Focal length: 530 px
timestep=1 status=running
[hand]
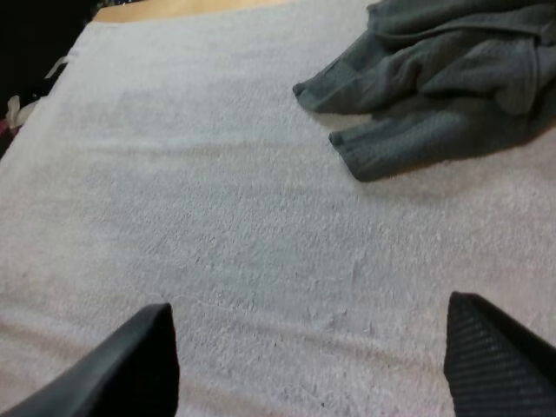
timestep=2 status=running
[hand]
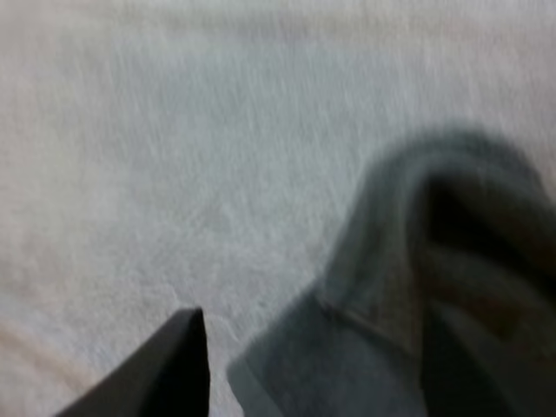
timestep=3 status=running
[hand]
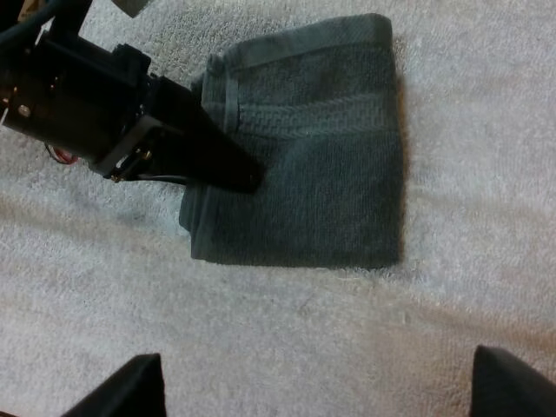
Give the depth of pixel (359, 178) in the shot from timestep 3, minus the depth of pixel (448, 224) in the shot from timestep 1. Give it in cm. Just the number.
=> -7.9
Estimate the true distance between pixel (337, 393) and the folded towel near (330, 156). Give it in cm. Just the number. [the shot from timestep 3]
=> 15.4
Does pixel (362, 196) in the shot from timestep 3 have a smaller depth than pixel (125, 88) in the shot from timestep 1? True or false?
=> true
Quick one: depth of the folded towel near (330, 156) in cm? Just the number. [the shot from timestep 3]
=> 36.1
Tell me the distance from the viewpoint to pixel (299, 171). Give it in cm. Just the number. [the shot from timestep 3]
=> 36.4
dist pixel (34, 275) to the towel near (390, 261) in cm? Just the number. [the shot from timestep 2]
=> 21.7
